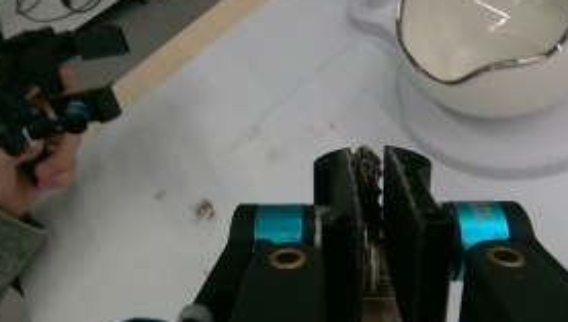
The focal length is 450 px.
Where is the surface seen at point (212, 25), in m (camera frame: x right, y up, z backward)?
(-0.085, 0.162, -0.546)

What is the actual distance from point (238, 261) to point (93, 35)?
1.163 ft

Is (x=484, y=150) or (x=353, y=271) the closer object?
(x=353, y=271)

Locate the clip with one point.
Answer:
(370,263)

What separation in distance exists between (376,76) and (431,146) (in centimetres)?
9.7

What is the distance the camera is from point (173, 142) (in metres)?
0.435

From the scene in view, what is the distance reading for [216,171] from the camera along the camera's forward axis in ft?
1.295

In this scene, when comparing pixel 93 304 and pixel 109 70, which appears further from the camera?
pixel 109 70

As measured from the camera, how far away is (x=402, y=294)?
0.087m

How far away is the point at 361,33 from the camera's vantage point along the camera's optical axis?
41.7 cm

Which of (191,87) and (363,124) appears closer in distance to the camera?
(363,124)

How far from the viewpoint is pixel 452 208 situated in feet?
0.286

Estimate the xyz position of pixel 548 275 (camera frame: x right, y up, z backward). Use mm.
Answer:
(39, -17, -62)

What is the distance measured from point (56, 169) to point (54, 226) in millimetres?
77

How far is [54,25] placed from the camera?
1869 millimetres

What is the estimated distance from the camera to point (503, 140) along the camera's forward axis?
0.956 feet

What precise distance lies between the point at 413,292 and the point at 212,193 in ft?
1.025

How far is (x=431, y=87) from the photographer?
276 mm
